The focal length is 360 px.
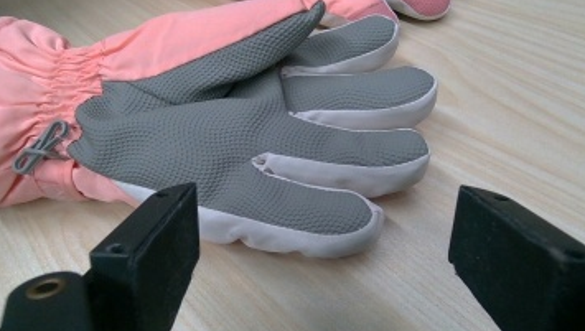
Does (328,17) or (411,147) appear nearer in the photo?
(411,147)

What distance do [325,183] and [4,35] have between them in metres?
0.157

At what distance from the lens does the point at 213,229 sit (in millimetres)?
138

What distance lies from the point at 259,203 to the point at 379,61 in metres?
0.093

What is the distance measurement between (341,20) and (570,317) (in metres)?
0.173

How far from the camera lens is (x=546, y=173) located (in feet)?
0.520

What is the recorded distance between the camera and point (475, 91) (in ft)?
0.611

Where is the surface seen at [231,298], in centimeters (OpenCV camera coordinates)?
(-2.4, 5.3, 14.0)

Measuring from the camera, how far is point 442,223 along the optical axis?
0.493 ft

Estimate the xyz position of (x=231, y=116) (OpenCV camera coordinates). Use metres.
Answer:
(-0.024, -0.020, 0.143)

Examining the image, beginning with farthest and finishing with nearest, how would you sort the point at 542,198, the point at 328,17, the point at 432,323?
the point at 328,17 → the point at 542,198 → the point at 432,323

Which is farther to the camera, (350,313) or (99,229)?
(99,229)

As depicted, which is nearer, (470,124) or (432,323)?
(432,323)

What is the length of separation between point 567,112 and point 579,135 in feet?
0.046

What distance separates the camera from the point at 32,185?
14.8 centimetres

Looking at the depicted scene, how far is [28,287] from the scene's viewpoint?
0.060 m

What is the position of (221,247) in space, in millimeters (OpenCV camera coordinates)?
(-30, 35, 152)

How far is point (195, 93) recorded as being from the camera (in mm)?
150

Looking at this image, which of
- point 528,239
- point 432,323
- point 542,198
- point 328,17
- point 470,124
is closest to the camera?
point 528,239

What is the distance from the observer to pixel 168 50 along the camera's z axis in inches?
5.97

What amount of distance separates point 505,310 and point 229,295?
0.098 m

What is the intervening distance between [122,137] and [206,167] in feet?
0.114

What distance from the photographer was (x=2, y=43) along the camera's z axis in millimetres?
158
